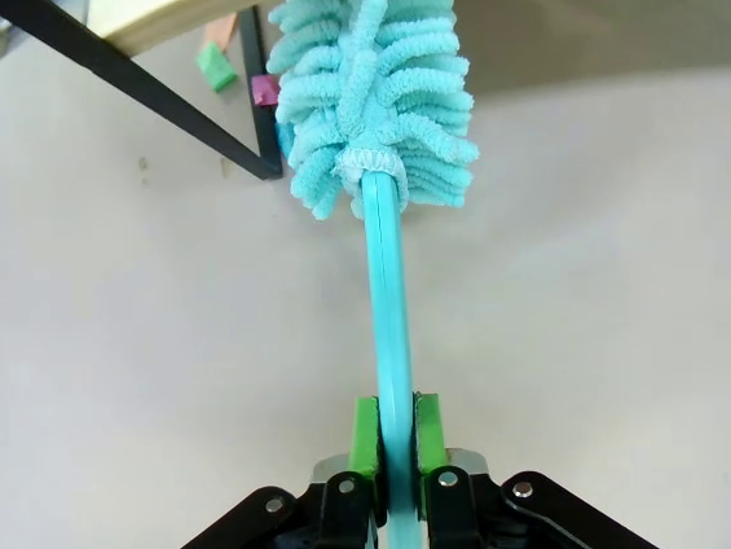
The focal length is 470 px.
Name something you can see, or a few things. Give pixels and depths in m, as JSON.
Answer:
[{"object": "fluffy duster", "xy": [374, 93], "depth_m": 0.129}]

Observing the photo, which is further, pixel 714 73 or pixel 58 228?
pixel 58 228

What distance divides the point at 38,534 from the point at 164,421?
19.2 centimetres

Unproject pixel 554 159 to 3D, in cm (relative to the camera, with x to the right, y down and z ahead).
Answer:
(10.2, -6.3, 23.7)

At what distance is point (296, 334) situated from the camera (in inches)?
9.90

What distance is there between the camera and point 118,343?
0.267 meters

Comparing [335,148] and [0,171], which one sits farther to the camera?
[0,171]

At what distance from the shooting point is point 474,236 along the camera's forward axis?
0.790 feet

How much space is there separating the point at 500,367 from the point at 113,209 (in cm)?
25.4

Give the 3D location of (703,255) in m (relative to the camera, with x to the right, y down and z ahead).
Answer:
(0.195, -0.014, 0.222)

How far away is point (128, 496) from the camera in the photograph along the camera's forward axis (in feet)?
0.862

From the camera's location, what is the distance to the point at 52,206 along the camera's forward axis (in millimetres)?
281

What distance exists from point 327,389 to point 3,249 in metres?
0.278

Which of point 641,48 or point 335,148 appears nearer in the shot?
point 335,148

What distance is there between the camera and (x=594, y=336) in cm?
22.9

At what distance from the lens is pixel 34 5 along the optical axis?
74mm

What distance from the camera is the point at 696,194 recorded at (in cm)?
22.4

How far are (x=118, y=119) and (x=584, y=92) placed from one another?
0.966 ft
